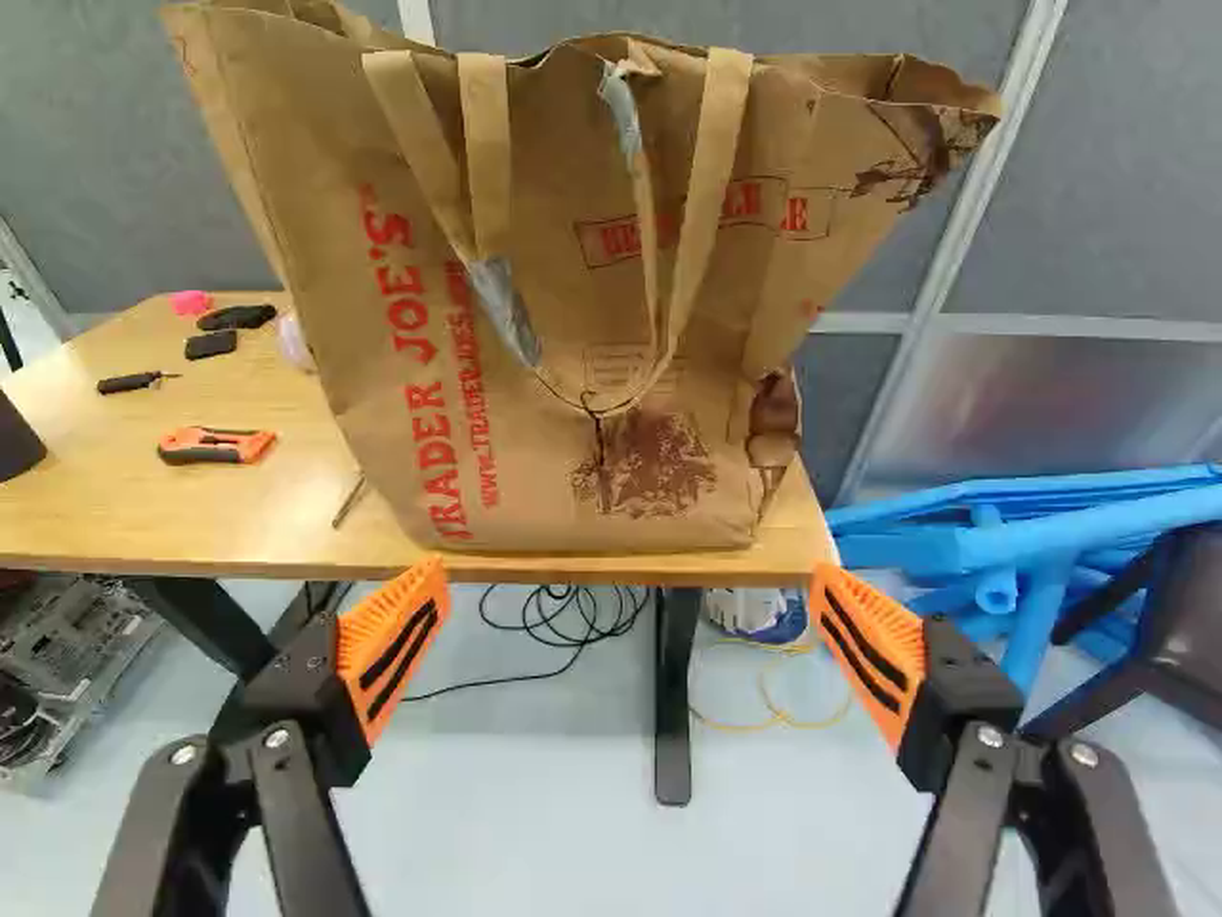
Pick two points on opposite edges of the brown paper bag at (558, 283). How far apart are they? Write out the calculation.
True size ≈ 31.6 cm
Edges: (533, 552), (582, 37)
Size in the image = √((582 − 533)² + (552 − 37)²) = 517 px
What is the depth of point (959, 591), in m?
1.047
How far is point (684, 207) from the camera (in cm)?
25.2
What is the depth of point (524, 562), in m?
0.376
